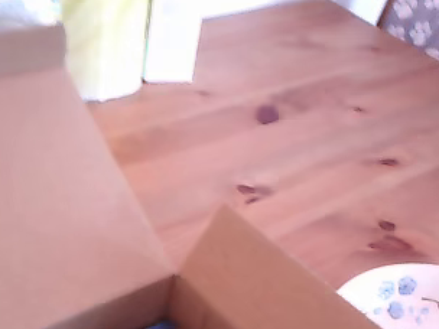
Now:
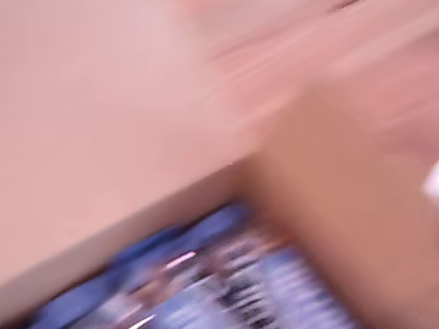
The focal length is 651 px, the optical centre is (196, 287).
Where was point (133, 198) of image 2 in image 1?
[72, 304]
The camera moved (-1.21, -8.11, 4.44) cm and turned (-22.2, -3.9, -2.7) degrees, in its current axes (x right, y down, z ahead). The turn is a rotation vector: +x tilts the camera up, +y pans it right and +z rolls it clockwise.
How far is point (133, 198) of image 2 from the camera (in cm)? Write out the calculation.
In image 1: (72, 304)
Lens distortion: small
Corrected for the turn = (72, 304) rotated by (22.2, 3.9, 2.7) degrees = (116, 37)
Disparity in y = 37 - 198 = -161 px
Pixels from centre = 37 - 287 = -250 px
Depth = (focal length * move down - pixels from centre * move ahead) / disparity = (651 * (-8.11) - (-250) * 4.44) / (-161) = (-5279.61 - (-1110)) / (-161) = -4169.61 / (-161) = 25.9 cm
